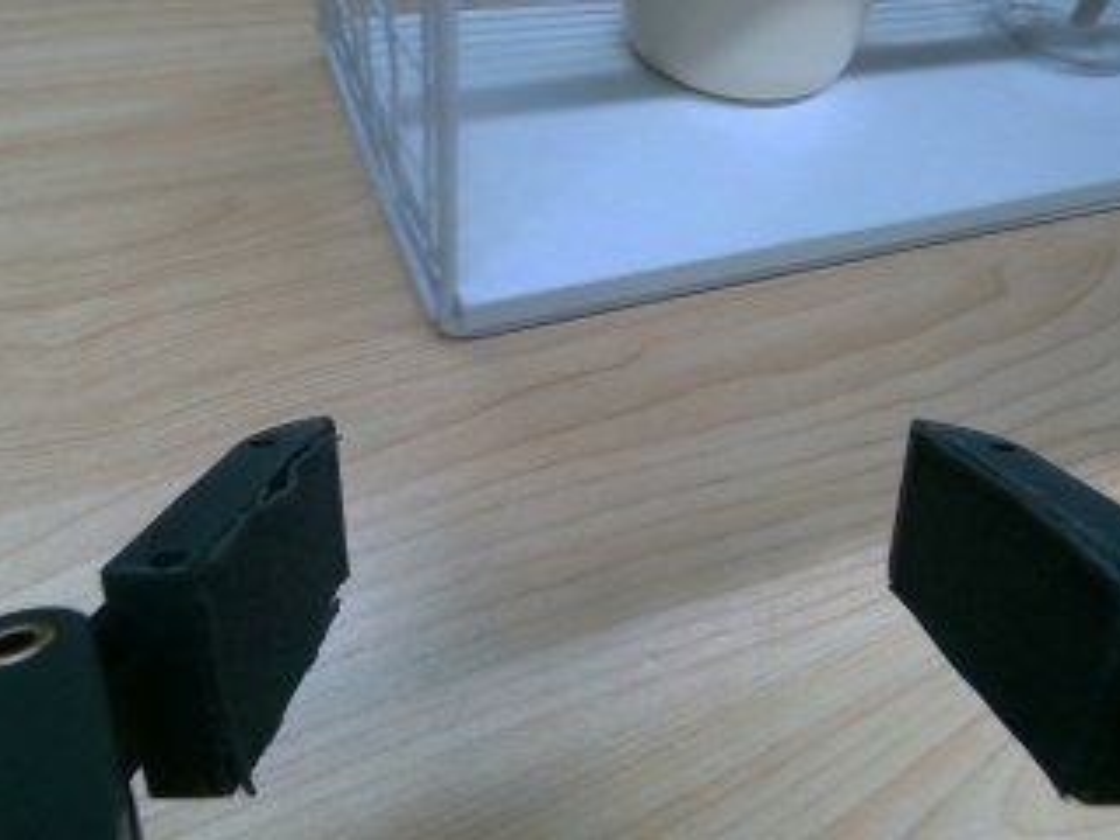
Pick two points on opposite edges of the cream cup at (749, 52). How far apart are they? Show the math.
Physical size ≈ 7.7 cm
Edge pixels: (631, 52), (855, 52)
Apparent size = 855 − 631 = 224 px
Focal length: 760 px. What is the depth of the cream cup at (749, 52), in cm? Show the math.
Distance = focal length × physical size / apparent size = 760 × 7.7 / 224 = 26.1 cm
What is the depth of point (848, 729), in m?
0.153
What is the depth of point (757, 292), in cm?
23.0
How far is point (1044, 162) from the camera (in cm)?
26.0
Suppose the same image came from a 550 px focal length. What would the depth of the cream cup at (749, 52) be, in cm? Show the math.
Distance = focal length × physical size / apparent size = 550 × 7.7 / 224 = 18.9 cm
